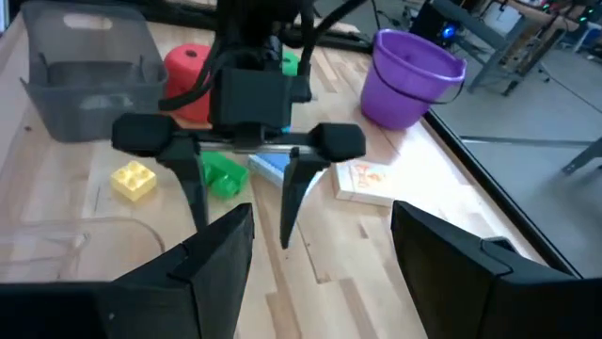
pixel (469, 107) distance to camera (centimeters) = 275.9
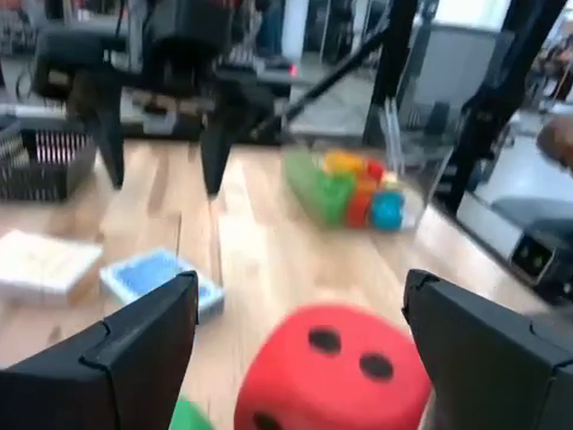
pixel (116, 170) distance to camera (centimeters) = 26.9
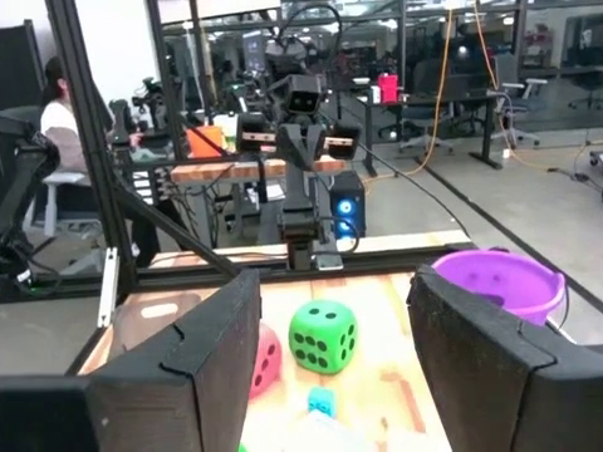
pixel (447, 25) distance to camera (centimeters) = 409.5
